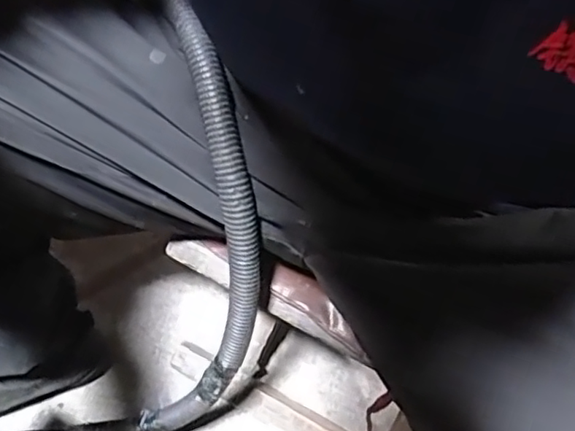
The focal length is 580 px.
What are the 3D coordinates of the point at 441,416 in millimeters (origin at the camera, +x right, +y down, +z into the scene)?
(70, 96, 287)

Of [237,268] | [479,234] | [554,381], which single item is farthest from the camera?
[237,268]

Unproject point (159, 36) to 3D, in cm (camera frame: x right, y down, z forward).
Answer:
(-8.6, -11.7, 37.1)

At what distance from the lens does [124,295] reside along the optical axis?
69.3cm

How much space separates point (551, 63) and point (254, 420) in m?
0.51

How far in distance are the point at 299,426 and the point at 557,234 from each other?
0.37 metres

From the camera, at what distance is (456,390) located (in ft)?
0.95

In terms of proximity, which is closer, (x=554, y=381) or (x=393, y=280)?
(x=554, y=381)

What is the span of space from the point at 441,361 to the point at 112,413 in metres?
0.43

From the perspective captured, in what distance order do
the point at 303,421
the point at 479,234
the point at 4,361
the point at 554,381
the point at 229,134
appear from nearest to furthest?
1. the point at 554,381
2. the point at 479,234
3. the point at 229,134
4. the point at 4,361
5. the point at 303,421

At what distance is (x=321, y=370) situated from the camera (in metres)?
0.67

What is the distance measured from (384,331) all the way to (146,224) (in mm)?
201

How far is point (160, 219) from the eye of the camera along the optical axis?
41.9cm

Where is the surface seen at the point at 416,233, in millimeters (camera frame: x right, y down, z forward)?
(66, 10, 324)

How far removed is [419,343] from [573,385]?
6.8cm

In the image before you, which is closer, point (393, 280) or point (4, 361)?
point (393, 280)

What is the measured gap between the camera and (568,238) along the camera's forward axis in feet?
1.01

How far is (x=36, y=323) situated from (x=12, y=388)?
112mm

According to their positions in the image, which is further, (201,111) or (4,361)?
(4,361)

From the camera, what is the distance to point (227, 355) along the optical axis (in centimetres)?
44.8

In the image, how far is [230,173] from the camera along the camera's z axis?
1.180 feet

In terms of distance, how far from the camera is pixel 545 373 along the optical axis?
281 millimetres

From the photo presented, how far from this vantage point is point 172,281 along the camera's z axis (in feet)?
2.35
